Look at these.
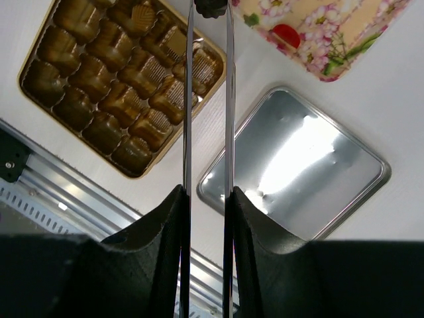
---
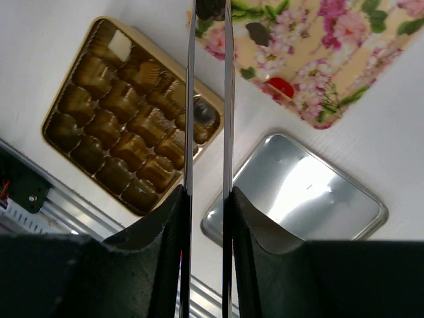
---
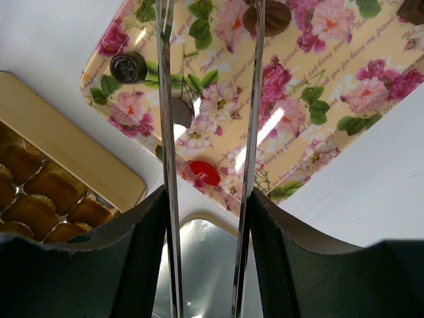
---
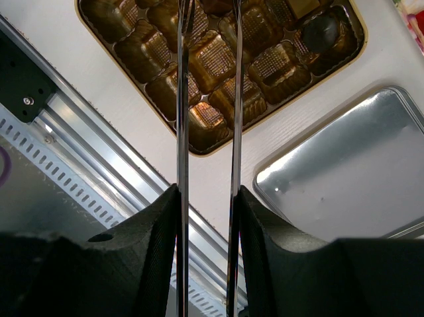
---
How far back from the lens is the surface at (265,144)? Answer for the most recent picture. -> Roughly 29.9 centimeters.
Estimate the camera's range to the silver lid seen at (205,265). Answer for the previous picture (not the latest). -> The silver lid seen at (205,265) sits about 30.8 centimeters away.
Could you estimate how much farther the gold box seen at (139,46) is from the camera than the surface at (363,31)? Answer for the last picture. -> 4.6 centimeters more distance.
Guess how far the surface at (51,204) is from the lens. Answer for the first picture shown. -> It's roughly 40.9 centimeters from the lens.
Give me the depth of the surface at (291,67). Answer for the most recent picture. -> Looks like 24.5 centimeters.
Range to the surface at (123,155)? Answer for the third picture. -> About 25.7 centimeters.
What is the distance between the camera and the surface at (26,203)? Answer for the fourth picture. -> 38.8 centimeters or so.
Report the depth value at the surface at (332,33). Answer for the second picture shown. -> Close to 27.8 centimeters.
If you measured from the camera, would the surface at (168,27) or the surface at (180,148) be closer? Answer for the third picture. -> It looks like the surface at (168,27) is nearer.
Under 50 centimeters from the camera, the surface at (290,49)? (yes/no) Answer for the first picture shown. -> yes
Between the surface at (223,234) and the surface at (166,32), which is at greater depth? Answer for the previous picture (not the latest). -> The surface at (223,234), it's more distant.
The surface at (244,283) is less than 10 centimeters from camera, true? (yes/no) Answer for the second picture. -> yes
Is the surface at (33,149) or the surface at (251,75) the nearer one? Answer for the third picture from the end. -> The surface at (251,75) is closer.
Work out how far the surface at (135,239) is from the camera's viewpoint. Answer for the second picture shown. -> 7.6 centimeters or so.
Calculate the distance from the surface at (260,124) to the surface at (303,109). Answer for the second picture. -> It comes to 5.4 centimeters.
